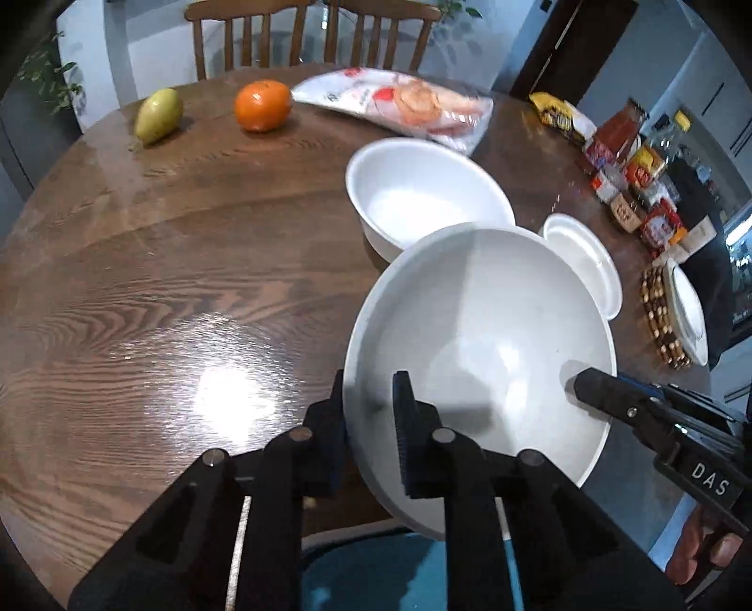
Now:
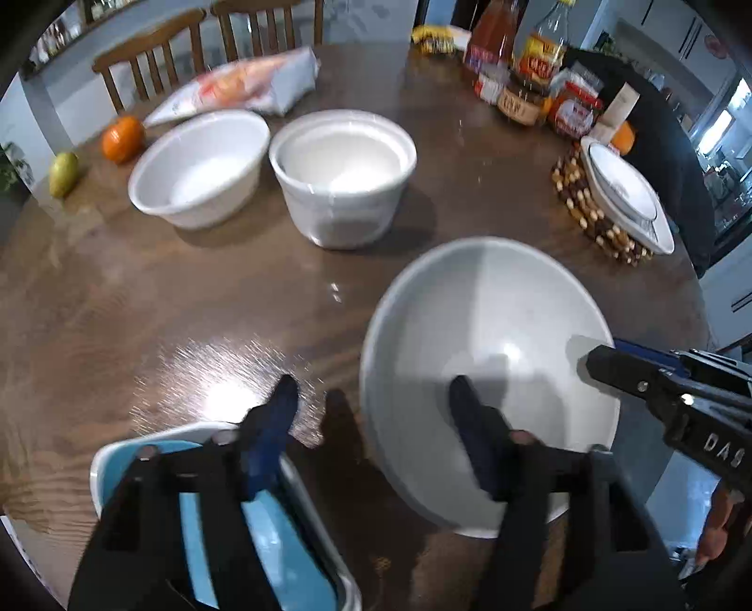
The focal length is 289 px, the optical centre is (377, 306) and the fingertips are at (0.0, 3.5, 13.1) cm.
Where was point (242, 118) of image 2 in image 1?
[464, 163]
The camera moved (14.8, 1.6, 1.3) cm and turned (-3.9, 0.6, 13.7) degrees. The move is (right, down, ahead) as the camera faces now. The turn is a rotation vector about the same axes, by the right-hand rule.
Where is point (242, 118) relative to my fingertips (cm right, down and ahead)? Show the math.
Match in image 1: (464, 163)
Lens distortion: too large to triangulate
Depth ≈ 17.8 cm
Right of the camera ≈ -10.9 cm
Down from the camera ≈ -15.2 cm
From the fingertips = (right, down, depth) - fingertips = (-10.9, -15.2, 17.8) - (0.0, 3.5, 13.1) = (-10.9, -18.7, 4.7) cm
If I closed now, would that point be between the fingertips? no
